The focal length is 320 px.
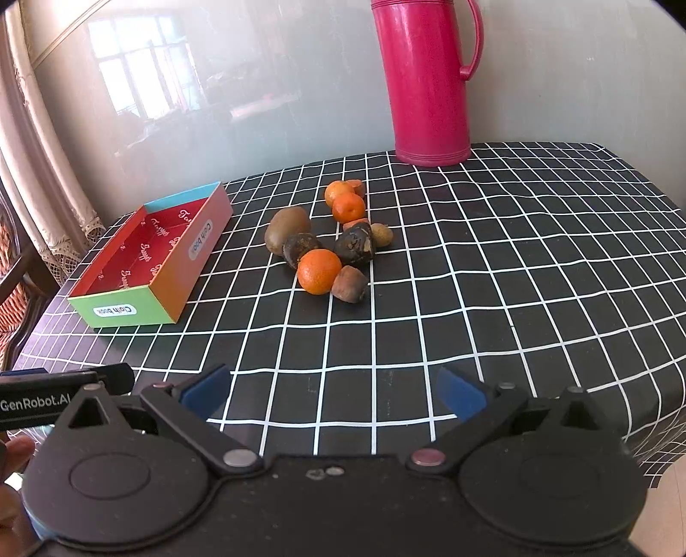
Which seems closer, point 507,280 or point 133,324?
point 507,280

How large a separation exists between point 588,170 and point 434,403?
49.6cm

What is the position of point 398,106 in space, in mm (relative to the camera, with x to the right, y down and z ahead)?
(97, -290, 436)

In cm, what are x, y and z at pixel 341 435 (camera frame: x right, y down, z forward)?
(0.3, 9.7, 19.9)

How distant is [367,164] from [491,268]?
318 millimetres

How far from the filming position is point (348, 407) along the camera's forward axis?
21.3 centimetres

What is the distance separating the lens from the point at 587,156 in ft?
1.409

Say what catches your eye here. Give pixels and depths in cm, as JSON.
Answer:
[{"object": "fruits", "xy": [319, 271], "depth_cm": 28.1}, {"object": "pink flask", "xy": [427, 82], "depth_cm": 38.2}, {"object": "small brown fruit", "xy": [350, 284], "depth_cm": 27.3}, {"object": "kiwi", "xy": [286, 229], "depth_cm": 33.5}, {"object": "desk", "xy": [515, 279], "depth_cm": 26.6}]

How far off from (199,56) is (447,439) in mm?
675

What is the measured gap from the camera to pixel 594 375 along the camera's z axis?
0.577 feet

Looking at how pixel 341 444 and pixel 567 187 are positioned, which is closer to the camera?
pixel 341 444

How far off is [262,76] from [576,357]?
0.617m

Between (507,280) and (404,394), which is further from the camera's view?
(507,280)

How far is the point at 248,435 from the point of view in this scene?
209 mm

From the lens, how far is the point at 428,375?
0.219m

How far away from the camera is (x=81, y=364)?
29.6 centimetres

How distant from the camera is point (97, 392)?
0.070 m

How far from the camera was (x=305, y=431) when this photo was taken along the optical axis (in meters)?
0.205
